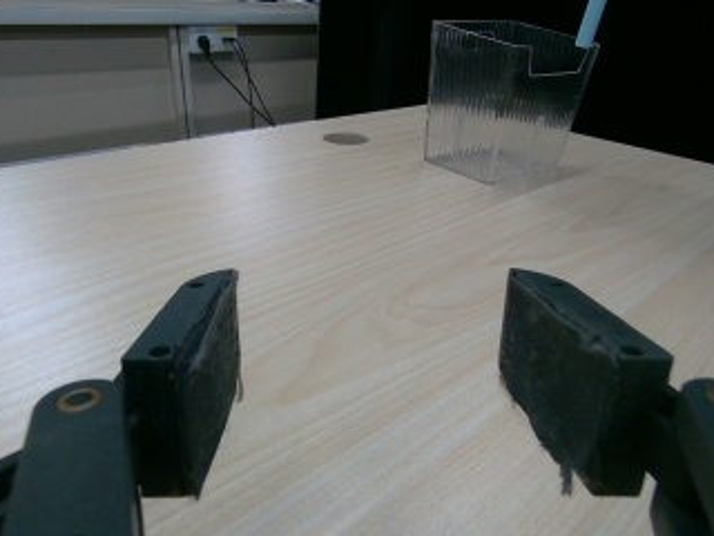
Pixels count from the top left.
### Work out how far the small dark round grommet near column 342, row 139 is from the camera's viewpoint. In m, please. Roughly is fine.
about 0.51 m

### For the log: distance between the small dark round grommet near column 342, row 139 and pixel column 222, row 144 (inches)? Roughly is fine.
about 5 in

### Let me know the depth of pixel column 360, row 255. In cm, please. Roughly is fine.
about 29 cm

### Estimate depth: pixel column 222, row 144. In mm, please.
about 469 mm

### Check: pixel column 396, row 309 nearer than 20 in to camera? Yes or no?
yes

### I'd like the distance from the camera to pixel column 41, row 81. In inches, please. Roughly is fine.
about 53 in

